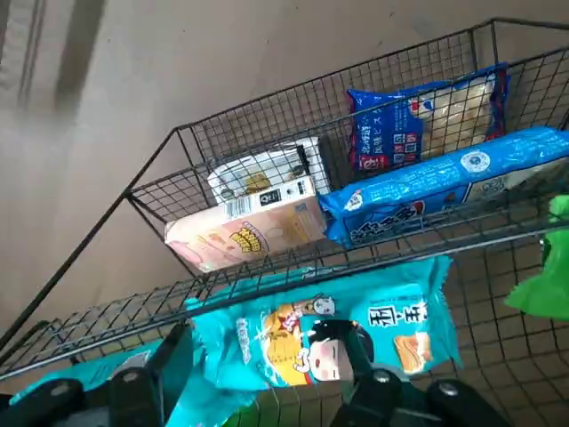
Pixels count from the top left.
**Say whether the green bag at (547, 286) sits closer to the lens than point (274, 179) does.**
yes

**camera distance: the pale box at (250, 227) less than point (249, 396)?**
no

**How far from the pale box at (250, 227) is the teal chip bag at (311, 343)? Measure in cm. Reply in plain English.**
Straight-line distance, the teal chip bag at (311, 343) to the pale box at (250, 227): 19.3 cm.

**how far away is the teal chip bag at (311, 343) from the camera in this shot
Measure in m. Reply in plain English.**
From the lens, the teal chip bag at (311, 343) is about 0.153 m away.

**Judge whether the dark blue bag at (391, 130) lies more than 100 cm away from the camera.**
no

